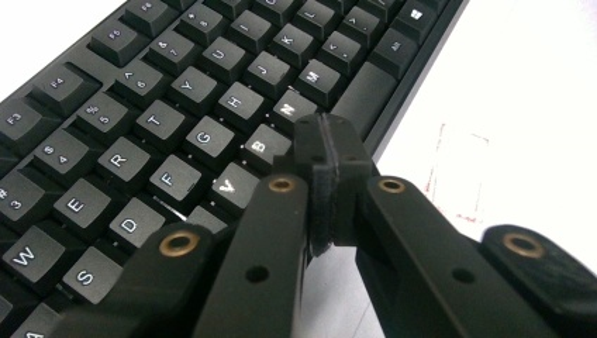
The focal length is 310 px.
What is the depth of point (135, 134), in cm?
11.4
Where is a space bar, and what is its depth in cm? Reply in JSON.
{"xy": [365, 96], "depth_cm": 12.6}
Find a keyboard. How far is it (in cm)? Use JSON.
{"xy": [145, 126], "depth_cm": 11.0}
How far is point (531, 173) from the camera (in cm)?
14.0
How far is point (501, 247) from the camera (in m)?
0.060
